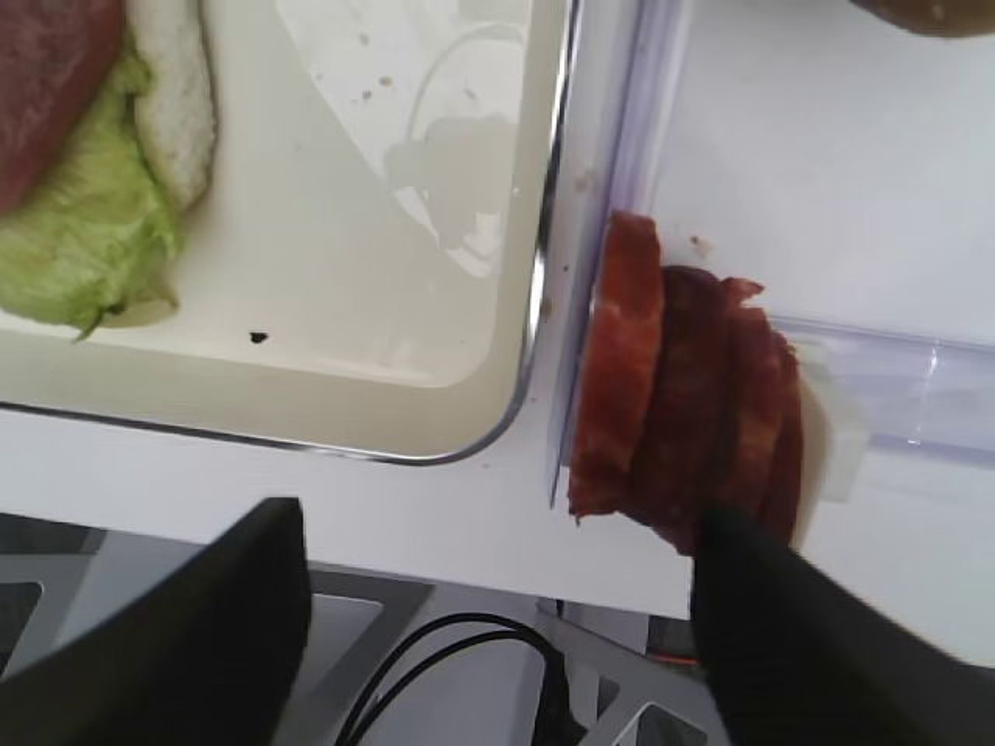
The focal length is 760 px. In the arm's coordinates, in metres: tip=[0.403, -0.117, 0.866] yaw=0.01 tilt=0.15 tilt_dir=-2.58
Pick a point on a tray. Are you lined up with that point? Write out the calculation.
Tray: at (389, 266)
Going straight down, the gripper lands at: (538, 350)
Error right in the image ≈ -0.042 m
Error up in the image ≈ 0.011 m
Image right, in the arm's axes = (cos(yaw), sin(yaw)) = (cos(0.01), sin(0.01)) = (1.000, 0.010)
Image up, in the arm's axes = (-sin(yaw), cos(yaw)) = (-0.010, 1.000)
Move = error right × image right + error up × image up = -0.042 × (1.000, 0.010) + 0.011 × (-0.010, 1.000) = (-0.042, 0.011) m
Goal = tip + move = (0.403, -0.117) + (-0.042, 0.011) = (0.361, -0.106) m
Distance to move = √((-0.042)² + 0.011²) = 0.043 m
Lined up (within 0.02 m)? 0.043 ≥ 0.02, so no
